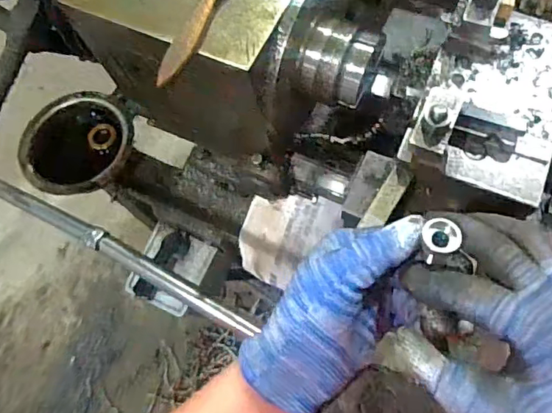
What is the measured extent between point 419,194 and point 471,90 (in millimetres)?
100

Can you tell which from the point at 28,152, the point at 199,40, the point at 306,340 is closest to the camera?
the point at 306,340

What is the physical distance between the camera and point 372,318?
0.318 m

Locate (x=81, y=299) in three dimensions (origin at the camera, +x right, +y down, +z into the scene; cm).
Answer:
(-49.2, 22.4, 138.5)

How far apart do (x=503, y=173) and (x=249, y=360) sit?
0.245 m

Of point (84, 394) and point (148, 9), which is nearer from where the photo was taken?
point (148, 9)

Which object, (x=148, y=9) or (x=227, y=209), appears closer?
(x=148, y=9)

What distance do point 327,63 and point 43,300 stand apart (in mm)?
1292

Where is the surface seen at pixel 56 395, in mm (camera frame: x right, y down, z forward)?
(-518, 435, 1334)

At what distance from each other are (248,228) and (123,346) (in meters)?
0.889

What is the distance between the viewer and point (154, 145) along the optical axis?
654 millimetres

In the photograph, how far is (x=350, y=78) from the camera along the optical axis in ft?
1.293

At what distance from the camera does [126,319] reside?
137.6cm

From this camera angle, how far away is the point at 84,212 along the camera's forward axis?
1.435m

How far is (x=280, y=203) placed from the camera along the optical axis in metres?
0.599

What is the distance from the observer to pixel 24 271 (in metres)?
1.466

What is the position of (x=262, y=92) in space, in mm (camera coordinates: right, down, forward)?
(-10, -87, 380)

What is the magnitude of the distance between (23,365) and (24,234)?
0.338 m

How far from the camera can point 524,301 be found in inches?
10.06

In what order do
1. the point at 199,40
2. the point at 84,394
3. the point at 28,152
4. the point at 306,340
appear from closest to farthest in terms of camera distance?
the point at 306,340
the point at 199,40
the point at 28,152
the point at 84,394

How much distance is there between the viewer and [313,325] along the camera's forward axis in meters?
0.288

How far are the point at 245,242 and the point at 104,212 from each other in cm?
94.0

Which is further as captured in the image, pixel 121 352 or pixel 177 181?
pixel 121 352
